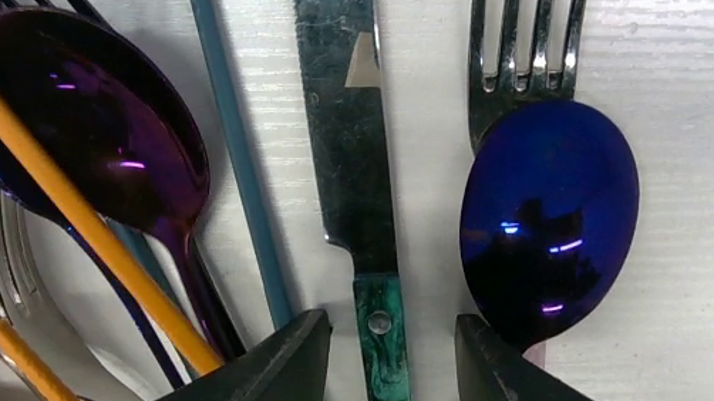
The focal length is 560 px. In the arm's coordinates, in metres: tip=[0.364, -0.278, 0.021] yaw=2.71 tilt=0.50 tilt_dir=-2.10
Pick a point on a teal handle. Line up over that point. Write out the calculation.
Teal handle: at (380, 305)
Going straight down, the gripper lands at: (393, 323)
Gap right in the image ≈ -0.003 m
Gap up in the image ≈ 0.007 m
Image right, in the arm's axes = (cos(yaw), sin(yaw)) = (cos(2.71), sin(2.71)) = (-0.908, 0.418)
Image up, in the arm's axes = (-sin(yaw), cos(yaw)) = (-0.418, -0.908)
Move = gap right × image right + gap up × image up = -0.003 × (-0.908, 0.418) + 0.007 × (-0.418, -0.908) = (0.000, -0.008) m
Goal = tip + move = (0.364, -0.278) + (0.000, -0.008) = (0.364, -0.286) m
Distance to move = √(0.000² + (-0.008)²) = 0.008 m
Already lined up (within 0.02 m)? 0.008 < 0.02, so yes
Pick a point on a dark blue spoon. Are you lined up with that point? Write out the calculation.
Dark blue spoon: at (551, 195)
Going straight down, the gripper lands at: (393, 323)
Gap right in the image ≈ 0.033 m
Gap up in the image ≈ 0.040 m
Image right, in the arm's axes = (cos(yaw), sin(yaw)) = (cos(2.71), sin(2.71)) = (-0.908, 0.418)
Image up, in the arm's axes = (-sin(yaw), cos(yaw)) = (-0.418, -0.908)
Move = gap right × image right + gap up × image up = 0.033 × (-0.908, 0.418) + 0.040 × (-0.418, -0.908) = (-0.047, -0.023) m
Goal = tip + move = (0.364, -0.278) + (-0.047, -0.023) = (0.317, -0.301) m
Distance to move = √((-0.047)² + (-0.023)²) = 0.052 m
Lined up (within 0.02 m)? 0.052 ≥ 0.02, so no
